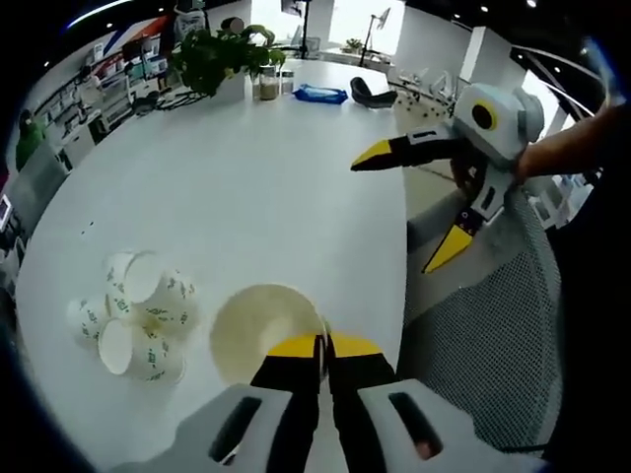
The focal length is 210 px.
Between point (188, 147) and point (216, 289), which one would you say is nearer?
point (216, 289)

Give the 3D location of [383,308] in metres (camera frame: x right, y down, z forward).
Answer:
(0.074, 0.087, 0.230)

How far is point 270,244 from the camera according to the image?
26.5cm

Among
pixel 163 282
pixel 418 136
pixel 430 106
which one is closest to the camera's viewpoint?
pixel 163 282

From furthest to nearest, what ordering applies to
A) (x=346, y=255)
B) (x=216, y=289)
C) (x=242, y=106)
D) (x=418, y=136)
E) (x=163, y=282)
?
(x=242, y=106) → (x=346, y=255) → (x=216, y=289) → (x=418, y=136) → (x=163, y=282)

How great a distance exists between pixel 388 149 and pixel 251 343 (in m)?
0.211

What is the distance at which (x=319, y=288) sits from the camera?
23.9 cm

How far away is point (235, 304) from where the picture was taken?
10.9 centimetres

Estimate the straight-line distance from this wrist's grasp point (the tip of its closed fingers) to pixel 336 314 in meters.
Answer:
0.108

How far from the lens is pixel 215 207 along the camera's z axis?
0.290 m

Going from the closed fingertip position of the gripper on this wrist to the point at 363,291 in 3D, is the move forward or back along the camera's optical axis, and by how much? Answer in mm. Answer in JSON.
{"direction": "forward", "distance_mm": 118}

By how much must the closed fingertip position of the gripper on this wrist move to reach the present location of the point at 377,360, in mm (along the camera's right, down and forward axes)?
(27, 2, -49)

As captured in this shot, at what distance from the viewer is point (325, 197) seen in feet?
1.059

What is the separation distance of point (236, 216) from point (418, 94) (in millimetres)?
4167

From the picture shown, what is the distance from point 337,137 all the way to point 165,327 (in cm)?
47.5

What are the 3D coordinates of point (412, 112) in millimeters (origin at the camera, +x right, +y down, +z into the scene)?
(1566, -2096, 2847)

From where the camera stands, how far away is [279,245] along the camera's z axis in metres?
0.265

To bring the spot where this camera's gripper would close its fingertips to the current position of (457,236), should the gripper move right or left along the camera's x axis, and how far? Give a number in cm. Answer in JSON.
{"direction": "right", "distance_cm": 12.4}

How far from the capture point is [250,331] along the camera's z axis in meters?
0.108

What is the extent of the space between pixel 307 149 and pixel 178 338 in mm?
392

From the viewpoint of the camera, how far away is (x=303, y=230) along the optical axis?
28.3 cm

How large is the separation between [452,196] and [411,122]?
3.033 metres

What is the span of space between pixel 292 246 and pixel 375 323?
0.460ft

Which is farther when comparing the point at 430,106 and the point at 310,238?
the point at 430,106

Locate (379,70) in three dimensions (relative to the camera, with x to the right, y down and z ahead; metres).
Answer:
(0.840, -2.380, 2.206)

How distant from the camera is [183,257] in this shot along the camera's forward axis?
0.237 meters

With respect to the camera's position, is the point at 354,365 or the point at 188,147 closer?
the point at 354,365
